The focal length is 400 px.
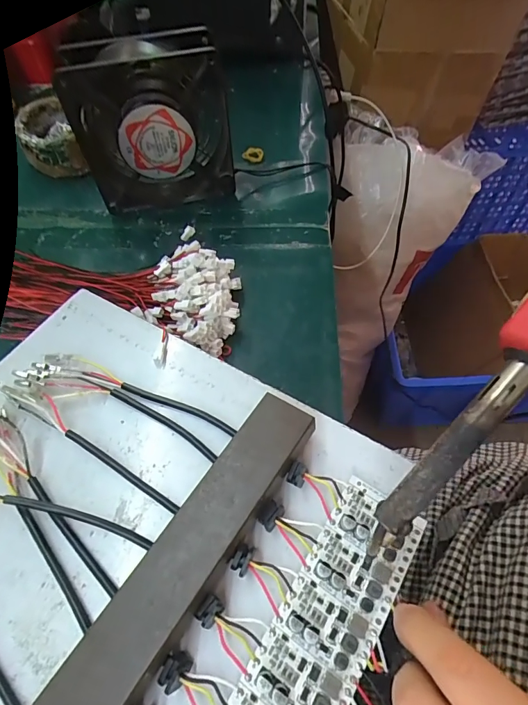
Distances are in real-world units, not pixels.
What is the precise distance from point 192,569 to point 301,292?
0.211 m

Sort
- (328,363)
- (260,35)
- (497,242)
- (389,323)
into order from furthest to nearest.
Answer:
(497,242)
(389,323)
(260,35)
(328,363)

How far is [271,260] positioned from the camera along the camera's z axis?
0.334m

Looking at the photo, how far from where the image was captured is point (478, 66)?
0.791 m

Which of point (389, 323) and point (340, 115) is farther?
point (389, 323)

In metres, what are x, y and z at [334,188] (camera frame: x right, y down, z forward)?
(0.075, -0.176, 0.427)

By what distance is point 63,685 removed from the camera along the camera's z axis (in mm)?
153

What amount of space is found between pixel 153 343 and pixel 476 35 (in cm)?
92.3

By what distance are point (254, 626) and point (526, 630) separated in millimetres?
184

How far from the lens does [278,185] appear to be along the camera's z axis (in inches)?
15.07

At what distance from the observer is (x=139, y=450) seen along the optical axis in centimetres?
22.0

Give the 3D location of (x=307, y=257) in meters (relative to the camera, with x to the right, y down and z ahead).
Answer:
(0.036, -0.079, 0.332)

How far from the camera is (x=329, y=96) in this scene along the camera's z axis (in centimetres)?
60.2

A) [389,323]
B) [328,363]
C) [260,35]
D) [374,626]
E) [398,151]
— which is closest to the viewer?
[374,626]

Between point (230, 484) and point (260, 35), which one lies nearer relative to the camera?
point (230, 484)

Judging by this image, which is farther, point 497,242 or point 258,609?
point 497,242

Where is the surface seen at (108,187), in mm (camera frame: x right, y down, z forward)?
(-137, -145, 350)

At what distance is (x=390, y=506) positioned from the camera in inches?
6.32

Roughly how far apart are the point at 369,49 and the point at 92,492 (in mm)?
901

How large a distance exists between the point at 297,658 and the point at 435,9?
0.898 m

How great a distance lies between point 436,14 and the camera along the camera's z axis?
0.679 m

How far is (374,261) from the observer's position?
71.0 cm

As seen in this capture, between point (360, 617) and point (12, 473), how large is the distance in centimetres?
18.3
